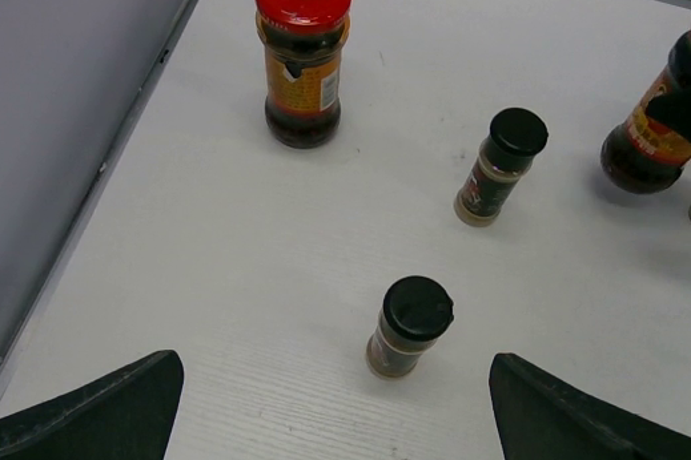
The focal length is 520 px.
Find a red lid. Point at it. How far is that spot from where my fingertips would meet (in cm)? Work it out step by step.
Where the fingertips would meet: at (335, 361), depth ≈ 14.9 cm
Red lid: at (309, 4), depth ≈ 34.4 cm
Ahead = object depth - fingertip depth = 34.4 - 14.9 = 19.5 cm
Right of the fingertips ≈ -2.5 cm
Down from the fingertips ≈ -21.5 cm
Total distance = √(ahead² + right² + down²) = √(19.5² + (-2.5)² + (-21.5)²) = 29.1 cm
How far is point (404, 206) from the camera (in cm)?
44.9
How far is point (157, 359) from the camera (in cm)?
13.4
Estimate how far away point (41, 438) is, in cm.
8.4
